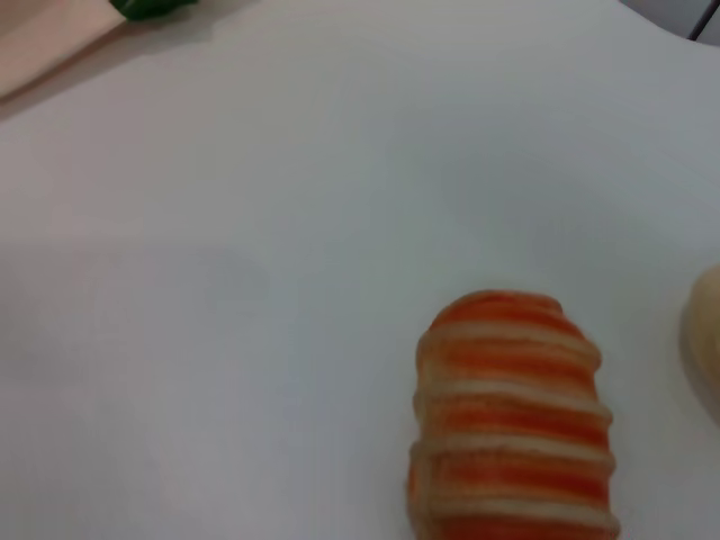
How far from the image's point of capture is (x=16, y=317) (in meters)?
0.244

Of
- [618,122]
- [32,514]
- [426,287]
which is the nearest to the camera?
[32,514]

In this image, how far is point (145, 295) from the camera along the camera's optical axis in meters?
0.251

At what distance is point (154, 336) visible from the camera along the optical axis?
0.801ft

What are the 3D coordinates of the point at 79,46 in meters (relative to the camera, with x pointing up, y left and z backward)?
(0.096, 0.123, -0.294)

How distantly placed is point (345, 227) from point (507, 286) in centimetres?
6.8

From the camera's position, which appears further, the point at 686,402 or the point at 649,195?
the point at 649,195

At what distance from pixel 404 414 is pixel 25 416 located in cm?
12.7

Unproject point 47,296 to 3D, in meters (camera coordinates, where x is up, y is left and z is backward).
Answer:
(-0.009, 0.115, -0.248)

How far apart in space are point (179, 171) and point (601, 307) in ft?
0.576

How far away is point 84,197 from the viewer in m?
0.269

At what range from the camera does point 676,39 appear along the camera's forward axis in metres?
0.337

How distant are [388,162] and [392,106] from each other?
30 millimetres

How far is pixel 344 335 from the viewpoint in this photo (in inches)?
9.83

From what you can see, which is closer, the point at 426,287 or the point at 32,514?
the point at 32,514

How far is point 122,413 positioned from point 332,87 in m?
0.164

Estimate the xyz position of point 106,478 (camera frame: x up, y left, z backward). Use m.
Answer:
(-0.066, 0.084, -0.220)

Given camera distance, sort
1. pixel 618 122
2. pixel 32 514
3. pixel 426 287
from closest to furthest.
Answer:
pixel 32 514 → pixel 426 287 → pixel 618 122

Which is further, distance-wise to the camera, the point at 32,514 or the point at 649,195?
the point at 649,195

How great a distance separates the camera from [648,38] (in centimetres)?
33.6

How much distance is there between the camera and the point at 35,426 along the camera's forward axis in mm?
227

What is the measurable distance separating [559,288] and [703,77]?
0.144 metres

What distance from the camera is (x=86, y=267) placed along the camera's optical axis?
0.836ft
